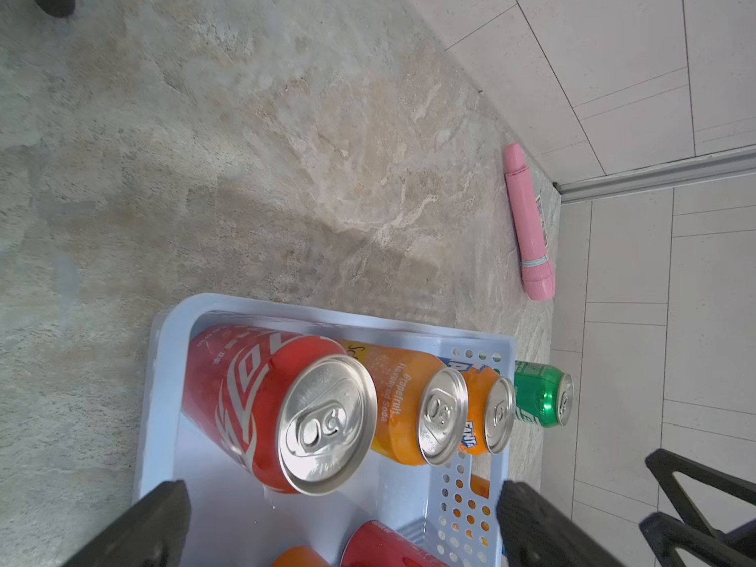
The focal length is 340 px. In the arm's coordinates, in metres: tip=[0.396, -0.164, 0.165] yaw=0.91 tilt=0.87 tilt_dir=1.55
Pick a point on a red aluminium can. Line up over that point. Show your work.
Red aluminium can: pixel (284, 403)
Where the gripper would land: (272, 450)
Gap right in the picture ~ 0.002 m
Gap up in the picture ~ 0.017 m
Picture right, in the arm's axes = (cos(yaw), sin(yaw)) = (cos(0.91), sin(0.91)) = (0.614, 0.790)
Picture up, in the arm's axes = (-sin(yaw), cos(yaw)) = (-0.790, 0.614)
Move = gap right * picture right + gap up * picture up = 0.002 * (0.614, 0.790) + 0.017 * (-0.790, 0.614) = (-0.012, 0.012) m
Goal = tip + move = (0.396, -0.164) + (-0.012, 0.012) = (0.384, -0.152) m
Distance to move = sqrt((-0.012)**2 + 0.012**2) = 0.017 m
Lined up before the move (within 0.02 m)? 0.017 < 0.02, so yes
